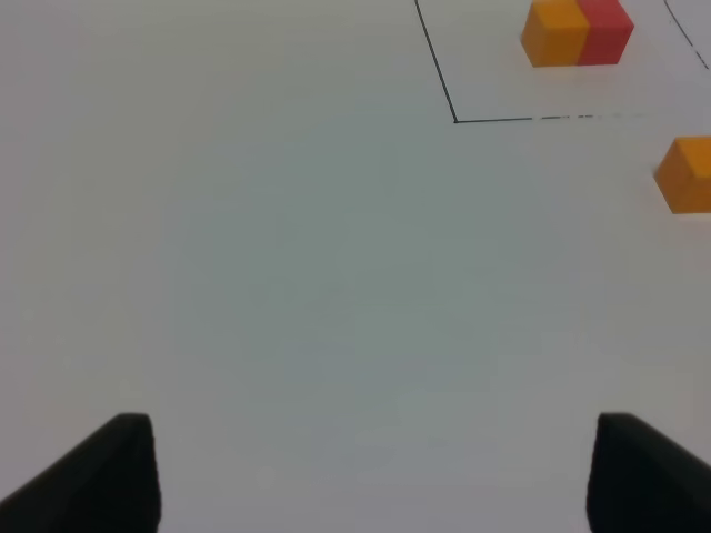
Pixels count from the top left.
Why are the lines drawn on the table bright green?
The lines on the table are actually black, not green.
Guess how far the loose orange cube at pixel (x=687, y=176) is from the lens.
18.0 inches.
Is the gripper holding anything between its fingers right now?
No, there is nothing between the gripper's fingers.
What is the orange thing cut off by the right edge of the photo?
An orange block
